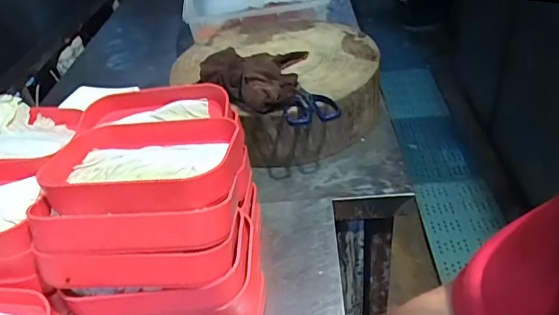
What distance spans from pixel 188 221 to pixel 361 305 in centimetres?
63.1

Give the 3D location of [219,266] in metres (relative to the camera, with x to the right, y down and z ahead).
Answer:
(-0.056, 0.102, 0.434)

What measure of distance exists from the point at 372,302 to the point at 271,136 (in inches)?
16.73

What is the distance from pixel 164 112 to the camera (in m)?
0.604

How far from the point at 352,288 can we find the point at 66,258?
61.9cm

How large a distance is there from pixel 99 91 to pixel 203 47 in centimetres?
25.9

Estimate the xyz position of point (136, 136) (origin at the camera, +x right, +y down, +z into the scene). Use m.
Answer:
(-0.165, -0.025, 0.533)

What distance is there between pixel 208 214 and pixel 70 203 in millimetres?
139

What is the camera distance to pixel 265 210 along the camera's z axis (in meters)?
0.714

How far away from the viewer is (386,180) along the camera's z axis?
0.761 metres

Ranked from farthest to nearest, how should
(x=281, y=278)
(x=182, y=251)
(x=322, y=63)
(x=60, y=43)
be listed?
(x=60, y=43) > (x=322, y=63) > (x=281, y=278) > (x=182, y=251)

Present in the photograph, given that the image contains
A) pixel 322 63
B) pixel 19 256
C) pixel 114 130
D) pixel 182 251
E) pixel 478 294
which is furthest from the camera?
pixel 322 63

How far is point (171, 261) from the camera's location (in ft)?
1.363

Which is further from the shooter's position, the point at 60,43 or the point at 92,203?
the point at 60,43

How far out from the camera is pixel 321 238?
65.9 centimetres

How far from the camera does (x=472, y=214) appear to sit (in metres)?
1.710

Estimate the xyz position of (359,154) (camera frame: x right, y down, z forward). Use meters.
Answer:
(0.141, -0.006, 0.816)

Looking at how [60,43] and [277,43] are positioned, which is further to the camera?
[60,43]

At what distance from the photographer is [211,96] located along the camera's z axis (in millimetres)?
587

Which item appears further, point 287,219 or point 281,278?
point 287,219

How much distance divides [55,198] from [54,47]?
178.5 centimetres

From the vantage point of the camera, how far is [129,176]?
465 mm

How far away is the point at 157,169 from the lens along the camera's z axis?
1.517 ft
